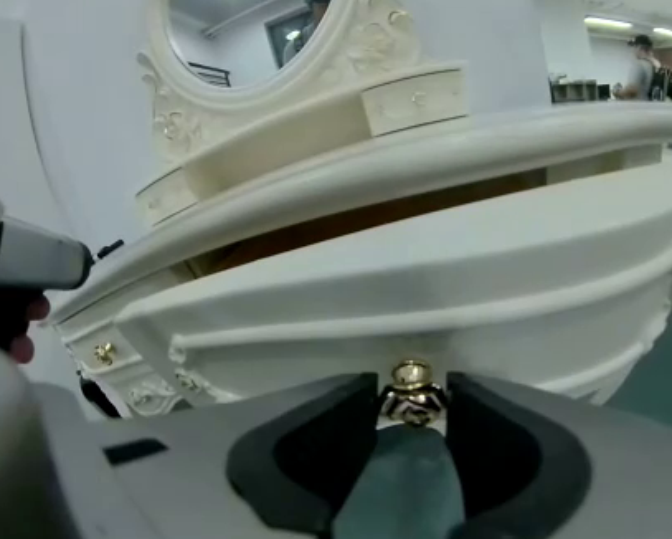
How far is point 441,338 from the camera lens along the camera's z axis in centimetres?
9.5

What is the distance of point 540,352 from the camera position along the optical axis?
82 millimetres

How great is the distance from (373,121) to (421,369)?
1.283 ft

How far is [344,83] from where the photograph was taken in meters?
0.429

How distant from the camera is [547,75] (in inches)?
13.39

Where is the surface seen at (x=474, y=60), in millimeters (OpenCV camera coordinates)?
(262, -447, 363)

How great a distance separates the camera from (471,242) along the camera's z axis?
8.0 cm

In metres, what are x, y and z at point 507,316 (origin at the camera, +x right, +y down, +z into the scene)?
(0.064, 0.020, 0.079)

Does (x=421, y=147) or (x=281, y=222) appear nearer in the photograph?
(x=421, y=147)

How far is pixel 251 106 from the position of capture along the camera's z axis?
0.478 m

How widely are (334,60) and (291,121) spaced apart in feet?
0.533

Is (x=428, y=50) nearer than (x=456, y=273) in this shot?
No

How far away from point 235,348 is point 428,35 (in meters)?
0.594

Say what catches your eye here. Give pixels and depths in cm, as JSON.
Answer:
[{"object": "small round gold metal knob", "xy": [410, 381], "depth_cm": 10.1}]

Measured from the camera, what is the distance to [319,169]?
13.3cm

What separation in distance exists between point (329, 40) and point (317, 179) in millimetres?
463

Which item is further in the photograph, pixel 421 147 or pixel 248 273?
pixel 248 273

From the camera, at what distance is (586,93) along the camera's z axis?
1.753 m
